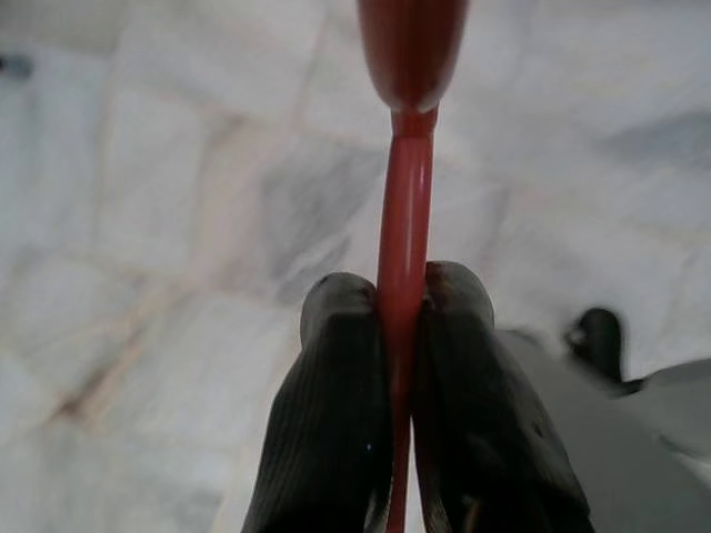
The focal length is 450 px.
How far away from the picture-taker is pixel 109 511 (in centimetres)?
65.4

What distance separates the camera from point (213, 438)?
0.644 m

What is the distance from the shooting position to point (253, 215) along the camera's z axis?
640 mm

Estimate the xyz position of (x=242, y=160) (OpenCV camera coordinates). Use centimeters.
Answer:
(-16.5, -15.5, 64.1)

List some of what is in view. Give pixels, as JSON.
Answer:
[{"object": "red hanger", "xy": [404, 210]}]

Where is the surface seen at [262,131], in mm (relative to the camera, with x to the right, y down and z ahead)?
(-137, -196, 640)

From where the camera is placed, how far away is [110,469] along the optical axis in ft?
2.142

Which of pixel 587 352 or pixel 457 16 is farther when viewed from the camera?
pixel 587 352

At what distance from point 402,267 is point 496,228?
0.579m

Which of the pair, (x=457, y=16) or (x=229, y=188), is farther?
(x=229, y=188)

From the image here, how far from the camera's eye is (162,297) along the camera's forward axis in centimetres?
64.7

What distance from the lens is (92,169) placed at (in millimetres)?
672

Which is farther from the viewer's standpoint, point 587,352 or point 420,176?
point 587,352

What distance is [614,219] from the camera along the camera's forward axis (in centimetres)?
62.2

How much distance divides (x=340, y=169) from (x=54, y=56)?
534mm

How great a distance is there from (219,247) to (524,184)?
17.42 inches

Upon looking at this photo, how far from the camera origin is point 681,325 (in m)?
0.622

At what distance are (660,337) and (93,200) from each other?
844 millimetres
